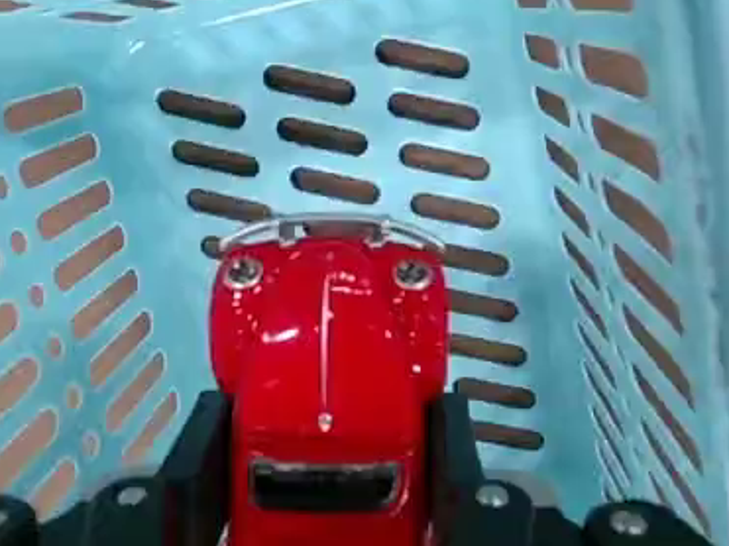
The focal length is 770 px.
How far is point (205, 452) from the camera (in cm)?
12.5
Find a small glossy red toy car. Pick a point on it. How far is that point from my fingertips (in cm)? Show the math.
Where the fingertips would meet: pixel (336, 431), depth ≈ 15.6 cm
Small glossy red toy car: pixel (327, 305), depth ≈ 13.6 cm
Forward = object depth - fingertip depth = 13.6 - 15.6 = -2.0 cm
Right of the fingertips ≈ -0.1 cm
Down from the fingertips ≈ -2.9 cm
Straight-line distance = sqrt(forward^2 + right^2 + down^2) = sqrt((-2.0)^2 + (-0.1)^2 + (-2.9)^2) = 3.5 cm
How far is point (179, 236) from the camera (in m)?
0.334
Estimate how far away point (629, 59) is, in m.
0.168
